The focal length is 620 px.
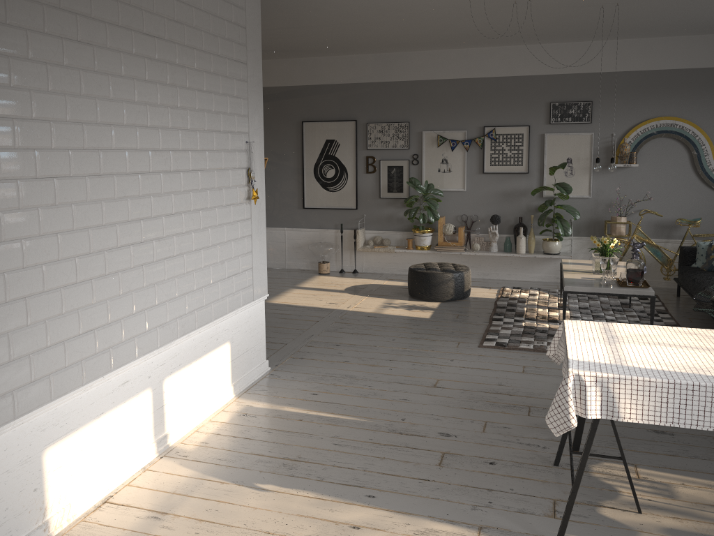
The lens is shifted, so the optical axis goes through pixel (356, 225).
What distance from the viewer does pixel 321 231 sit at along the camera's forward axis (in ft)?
29.0

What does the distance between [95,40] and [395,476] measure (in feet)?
8.48

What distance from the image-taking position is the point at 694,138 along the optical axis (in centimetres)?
727

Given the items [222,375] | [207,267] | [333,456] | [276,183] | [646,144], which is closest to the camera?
[333,456]

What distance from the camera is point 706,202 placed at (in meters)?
7.34

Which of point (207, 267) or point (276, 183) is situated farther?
point (276, 183)

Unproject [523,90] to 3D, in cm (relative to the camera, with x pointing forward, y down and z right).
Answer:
(781, -171, 211)

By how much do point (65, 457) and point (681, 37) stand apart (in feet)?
24.7

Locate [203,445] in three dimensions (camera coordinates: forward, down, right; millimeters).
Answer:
(3526, 1255, -875)

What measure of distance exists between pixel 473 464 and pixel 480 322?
2.84 m

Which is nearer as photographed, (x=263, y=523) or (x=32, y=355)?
(x=32, y=355)

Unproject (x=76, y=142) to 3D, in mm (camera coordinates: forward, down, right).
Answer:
(2756, -374, -1254)

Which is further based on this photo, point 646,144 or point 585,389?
point 646,144

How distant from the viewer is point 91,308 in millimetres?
2880

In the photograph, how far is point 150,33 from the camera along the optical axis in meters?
3.24

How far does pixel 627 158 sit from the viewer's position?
292 inches

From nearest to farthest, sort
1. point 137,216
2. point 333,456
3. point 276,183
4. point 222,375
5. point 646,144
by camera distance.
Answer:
point 137,216
point 333,456
point 222,375
point 646,144
point 276,183

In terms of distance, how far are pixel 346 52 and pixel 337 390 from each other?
520cm

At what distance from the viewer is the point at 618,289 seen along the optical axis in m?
5.20

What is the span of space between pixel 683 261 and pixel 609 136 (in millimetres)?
1727

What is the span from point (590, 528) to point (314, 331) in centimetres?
341

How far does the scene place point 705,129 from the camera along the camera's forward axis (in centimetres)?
726

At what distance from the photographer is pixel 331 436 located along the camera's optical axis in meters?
3.63
